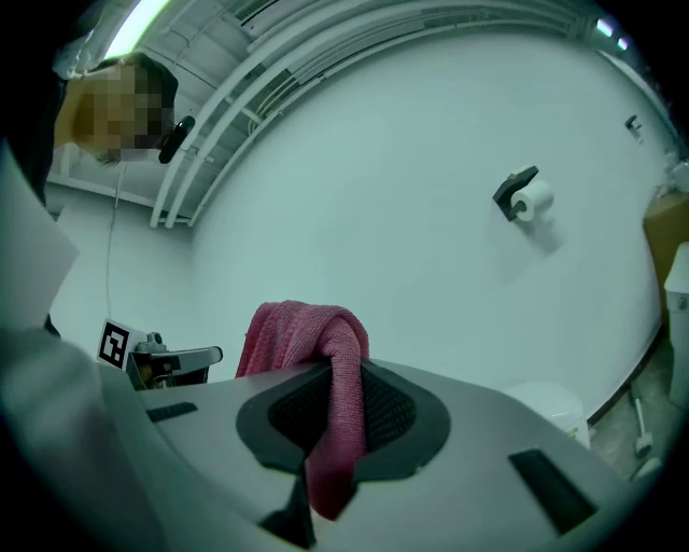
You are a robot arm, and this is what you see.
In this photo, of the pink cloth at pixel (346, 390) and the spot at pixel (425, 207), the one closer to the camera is the pink cloth at pixel (346, 390).
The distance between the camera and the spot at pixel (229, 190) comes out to 44.6 in.
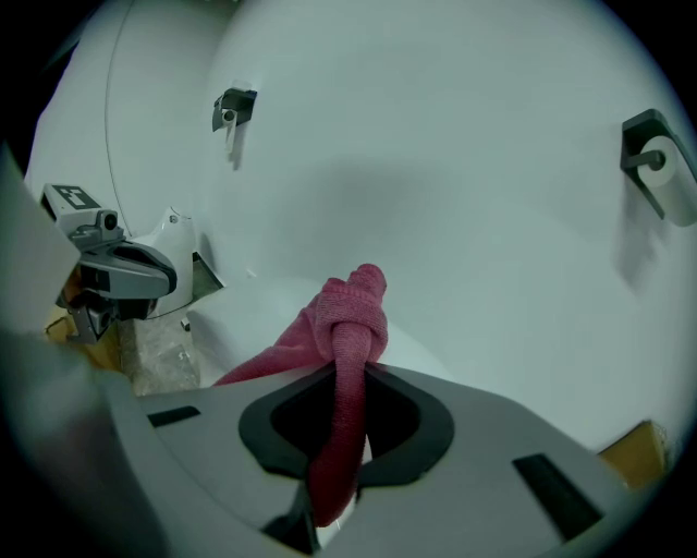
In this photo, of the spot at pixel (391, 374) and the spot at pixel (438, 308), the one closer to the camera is the spot at pixel (391, 374).
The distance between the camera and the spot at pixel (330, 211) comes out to 13.8 in.
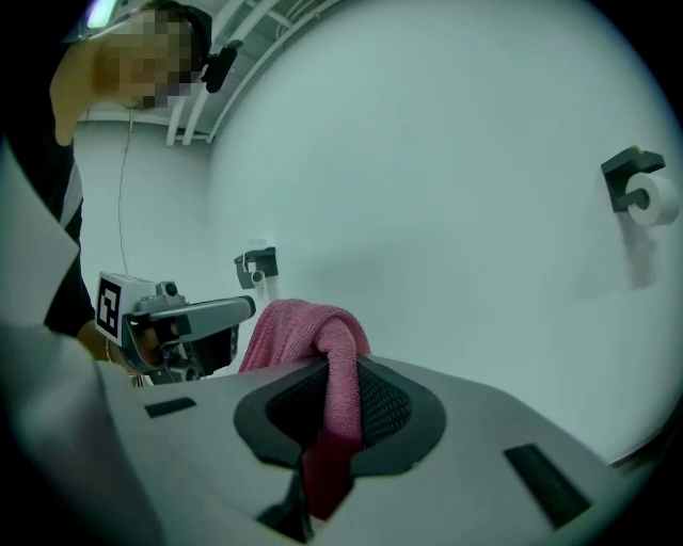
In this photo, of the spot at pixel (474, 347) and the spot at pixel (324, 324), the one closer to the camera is the spot at pixel (324, 324).
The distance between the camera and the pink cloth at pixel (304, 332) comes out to 4.0 in.
